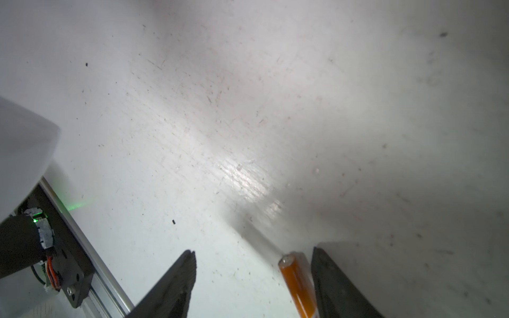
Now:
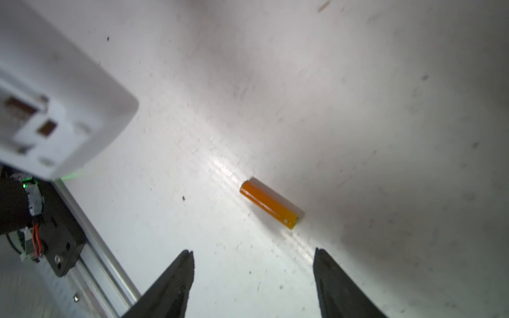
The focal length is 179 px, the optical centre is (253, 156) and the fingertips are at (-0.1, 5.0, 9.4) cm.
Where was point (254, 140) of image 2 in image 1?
[237, 149]
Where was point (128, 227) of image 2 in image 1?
[127, 255]
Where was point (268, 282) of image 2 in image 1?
[273, 315]
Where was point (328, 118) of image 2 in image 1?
[318, 112]
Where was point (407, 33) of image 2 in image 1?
out of view
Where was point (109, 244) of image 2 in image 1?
[114, 274]
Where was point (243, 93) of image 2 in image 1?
[217, 97]
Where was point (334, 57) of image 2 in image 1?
[317, 34]
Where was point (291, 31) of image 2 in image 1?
[261, 13]
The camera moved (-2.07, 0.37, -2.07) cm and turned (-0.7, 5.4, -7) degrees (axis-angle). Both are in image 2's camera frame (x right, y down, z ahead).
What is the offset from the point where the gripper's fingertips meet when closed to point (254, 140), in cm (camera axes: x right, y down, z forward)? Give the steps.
Same point in image 1: (237, 149)
Lens distortion: small
Corrected for the turn = (237, 149) rotated by (0.7, -5.4, 7) degrees = (221, 144)
Shift in x = 221 - 254 = -33 px
Pixels from centre = 221 - 253 = -32 px
Depth = (focal length * move right - pixels from centre * move ahead) / shift = (179 * (-2.07) - (-32) * (-2.07)) / (-33) = (-370.53 - 66.24) / (-33) = -436.77 / (-33) = 13.2 cm
Right of the camera = (x - centre x) * depth / focal length = (254 - 253) * 13.2 / 179 = 0.1 cm
Down from the camera = (y - centre y) * depth / focal length = (140 - 156) * 13.2 / 179 = -1.2 cm
Offset = (right, down, depth) - fingertips = (0.1, -1.2, 13.2) - (-0.1, 5.0, 9.4) = (0.2, -6.2, 3.8) cm
Is that point where the fingertips would close? no
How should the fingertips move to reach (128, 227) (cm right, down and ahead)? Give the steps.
Same point in image 1: (127, 255)
Lens distortion: small
Corrected for the turn = (127, 255) rotated by (0.7, -5.4, 7) degrees = (89, 242)
Shift in x = 89 - 128 = -39 px
Pixels from centre = 89 - 253 = -164 px
Depth = (focal length * move right - pixels from centre * move ahead) / shift = (179 * (-2.07) - (-164) * (-2.07)) / (-39) = (-370.53 - 339.48) / (-39) = -710.01 / (-39) = 18.2 cm
Right of the camera: about -12.8 cm
Down from the camera: about 6.8 cm
Offset = (right, down, depth) - fingertips = (-12.8, 6.8, 18.2) - (-0.1, 5.0, 9.4) = (-12.7, 1.8, 8.8) cm
Is that point where the fingertips would close? no
